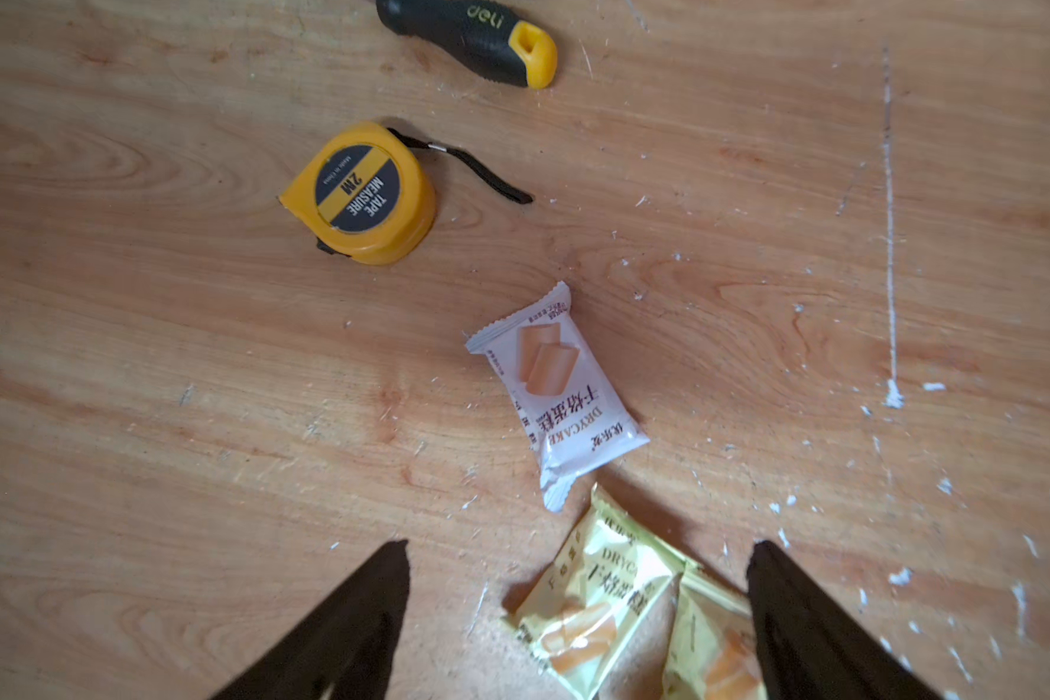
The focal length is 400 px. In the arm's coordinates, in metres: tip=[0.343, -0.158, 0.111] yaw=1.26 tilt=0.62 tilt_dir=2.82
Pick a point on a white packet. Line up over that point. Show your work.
White packet: at (555, 389)
Where the gripper would land: (570, 485)
Gap right in the image ≈ -0.007 m
Gap up in the image ≈ 0.040 m
Image right, in the arm's axes = (cos(yaw), sin(yaw)) = (cos(1.26), sin(1.26)) = (0.306, 0.952)
Image up, in the arm's axes = (-sin(yaw), cos(yaw)) = (-0.952, 0.306)
Move = gap right · image right + gap up · image up = -0.007 · (0.306, 0.952) + 0.040 · (-0.952, 0.306) = (-0.040, 0.006) m
Goal = tip + move = (0.343, -0.158) + (-0.040, 0.006) = (0.303, -0.152) m
Length of the move = √((-0.040)² + 0.006²) = 0.040 m
Lined up already (within 0.02 m)? 0.040 ≥ 0.02, so no
